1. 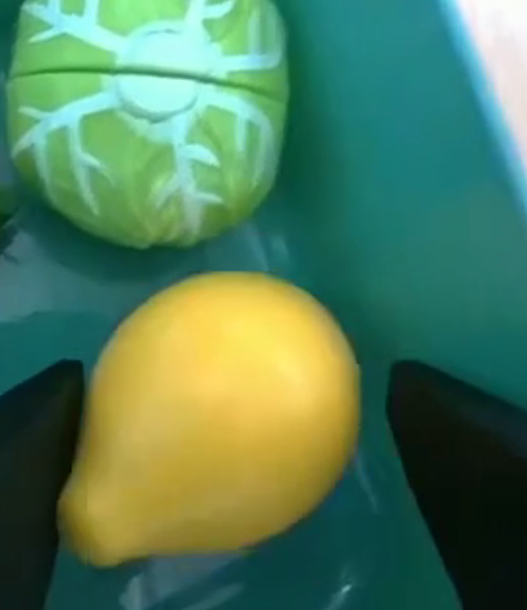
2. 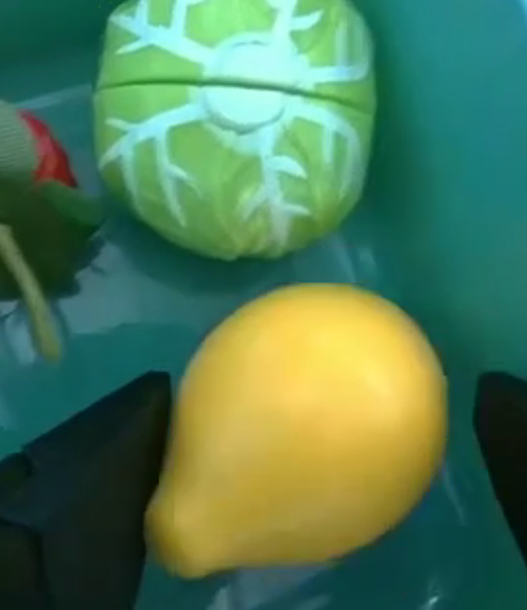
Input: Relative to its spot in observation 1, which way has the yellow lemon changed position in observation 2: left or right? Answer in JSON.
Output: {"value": "right"}
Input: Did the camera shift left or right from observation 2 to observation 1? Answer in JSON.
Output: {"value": "right"}
